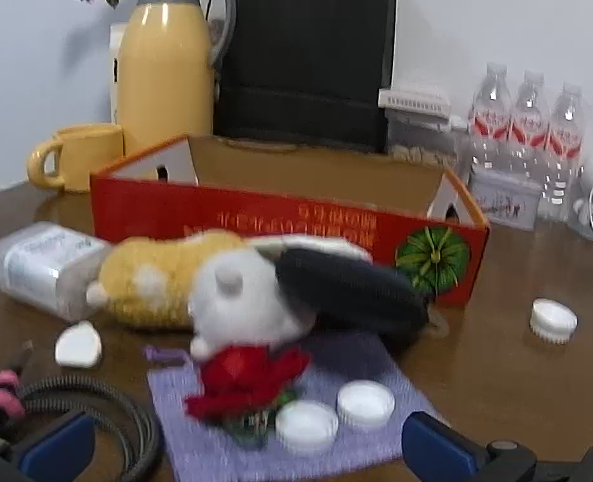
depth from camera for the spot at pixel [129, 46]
about 56.8 cm

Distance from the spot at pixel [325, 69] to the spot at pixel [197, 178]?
about 24.6 cm

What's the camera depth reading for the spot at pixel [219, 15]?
about 73.4 cm

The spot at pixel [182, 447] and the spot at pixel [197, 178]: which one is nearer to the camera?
the spot at pixel [182, 447]

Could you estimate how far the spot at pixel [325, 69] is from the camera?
about 65.1 cm

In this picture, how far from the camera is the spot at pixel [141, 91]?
about 58.0 cm

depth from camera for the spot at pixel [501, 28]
about 64.5 cm

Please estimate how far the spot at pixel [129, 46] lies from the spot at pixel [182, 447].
about 54.6 cm

